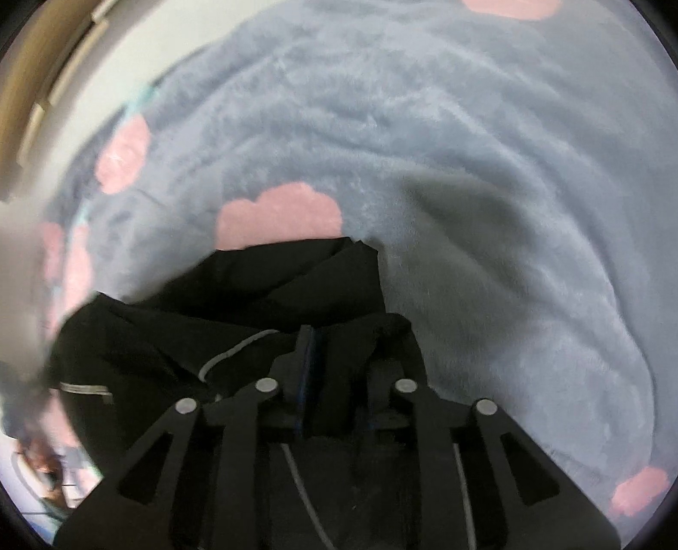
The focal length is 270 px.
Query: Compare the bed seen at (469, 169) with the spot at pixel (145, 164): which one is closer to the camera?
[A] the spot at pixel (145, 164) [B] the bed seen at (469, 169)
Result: B
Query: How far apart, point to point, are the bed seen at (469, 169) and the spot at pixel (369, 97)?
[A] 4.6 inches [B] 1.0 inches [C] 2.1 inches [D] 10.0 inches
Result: A
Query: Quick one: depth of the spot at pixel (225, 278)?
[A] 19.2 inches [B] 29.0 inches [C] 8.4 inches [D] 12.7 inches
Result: C
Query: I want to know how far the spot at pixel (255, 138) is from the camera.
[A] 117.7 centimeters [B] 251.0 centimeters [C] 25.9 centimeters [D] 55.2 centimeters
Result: C
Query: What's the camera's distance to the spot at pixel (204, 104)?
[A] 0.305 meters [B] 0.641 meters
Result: A
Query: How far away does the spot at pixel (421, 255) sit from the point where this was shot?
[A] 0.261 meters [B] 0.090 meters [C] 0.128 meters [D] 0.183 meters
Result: D
